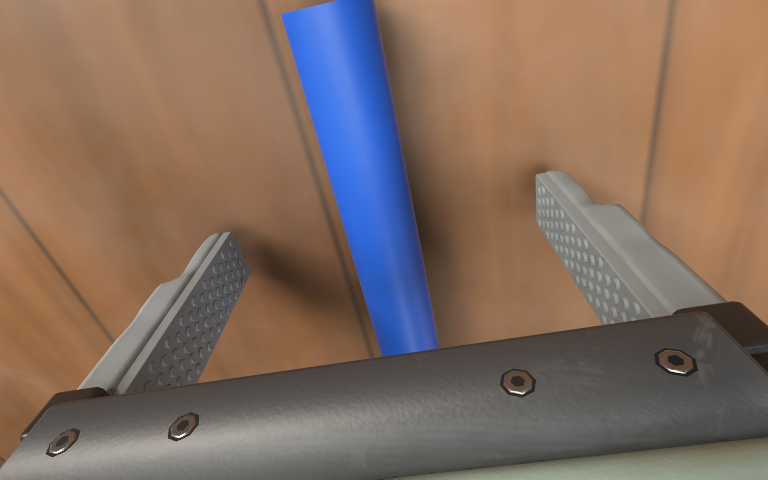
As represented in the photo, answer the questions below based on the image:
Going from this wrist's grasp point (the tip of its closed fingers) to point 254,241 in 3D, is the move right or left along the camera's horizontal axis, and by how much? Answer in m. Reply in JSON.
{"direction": "left", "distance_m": 0.052}

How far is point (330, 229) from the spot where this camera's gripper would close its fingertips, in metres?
0.02

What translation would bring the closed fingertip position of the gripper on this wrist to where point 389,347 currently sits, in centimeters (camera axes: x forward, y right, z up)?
(1.1, 0.3, -4.8)

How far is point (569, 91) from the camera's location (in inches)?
5.33

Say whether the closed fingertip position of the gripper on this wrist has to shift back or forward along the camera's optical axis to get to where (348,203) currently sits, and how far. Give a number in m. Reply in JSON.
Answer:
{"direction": "back", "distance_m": 0.022}

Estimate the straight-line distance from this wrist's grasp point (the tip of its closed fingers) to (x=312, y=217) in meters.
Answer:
0.03

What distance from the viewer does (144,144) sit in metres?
0.15

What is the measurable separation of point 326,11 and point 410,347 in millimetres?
118

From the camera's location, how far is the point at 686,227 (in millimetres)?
161

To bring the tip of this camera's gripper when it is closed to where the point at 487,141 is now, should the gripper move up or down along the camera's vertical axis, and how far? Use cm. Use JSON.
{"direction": "up", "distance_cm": 3.0}

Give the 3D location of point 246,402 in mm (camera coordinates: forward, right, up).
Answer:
(64, -22, -25)

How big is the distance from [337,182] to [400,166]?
2.1 centimetres

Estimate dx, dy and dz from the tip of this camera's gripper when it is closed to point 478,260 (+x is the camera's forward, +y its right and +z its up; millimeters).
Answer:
(18, 40, -13)

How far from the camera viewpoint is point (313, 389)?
64 mm

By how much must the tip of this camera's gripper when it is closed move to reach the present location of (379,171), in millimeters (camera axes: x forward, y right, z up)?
(-28, -1, 16)

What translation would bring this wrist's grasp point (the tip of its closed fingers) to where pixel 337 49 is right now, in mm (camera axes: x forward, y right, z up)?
(-46, -12, 44)

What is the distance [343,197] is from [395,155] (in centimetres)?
2.1

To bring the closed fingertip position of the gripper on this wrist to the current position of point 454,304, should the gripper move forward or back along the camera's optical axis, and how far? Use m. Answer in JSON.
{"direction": "forward", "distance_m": 0.030}

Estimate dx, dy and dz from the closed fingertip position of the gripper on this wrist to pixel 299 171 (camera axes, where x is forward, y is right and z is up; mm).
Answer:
(-2, -31, 20)

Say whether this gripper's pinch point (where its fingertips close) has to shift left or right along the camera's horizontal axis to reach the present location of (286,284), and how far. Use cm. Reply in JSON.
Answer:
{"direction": "left", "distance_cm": 4.2}
